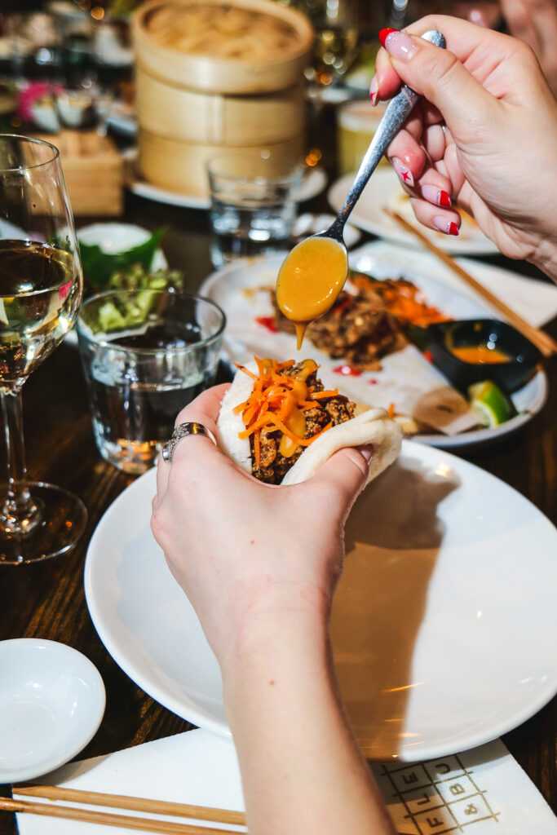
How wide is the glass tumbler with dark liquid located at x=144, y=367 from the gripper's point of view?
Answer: 8.7 cm.
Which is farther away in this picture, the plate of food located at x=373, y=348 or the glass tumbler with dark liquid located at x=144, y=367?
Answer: The plate of food.
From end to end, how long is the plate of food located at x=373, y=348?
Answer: 27.6 cm.
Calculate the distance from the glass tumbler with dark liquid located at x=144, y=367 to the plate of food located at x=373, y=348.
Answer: 23.3 cm.
